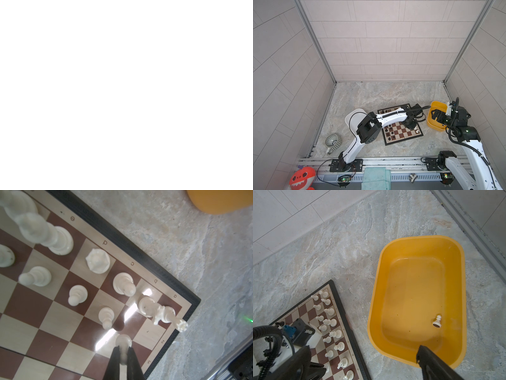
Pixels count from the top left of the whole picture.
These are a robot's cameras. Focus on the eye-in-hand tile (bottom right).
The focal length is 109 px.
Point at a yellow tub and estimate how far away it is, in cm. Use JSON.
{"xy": [421, 240], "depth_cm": 25.3}
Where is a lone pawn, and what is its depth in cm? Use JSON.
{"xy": [437, 321], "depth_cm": 24.1}
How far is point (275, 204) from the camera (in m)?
0.433
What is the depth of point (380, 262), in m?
0.267
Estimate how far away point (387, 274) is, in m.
0.313
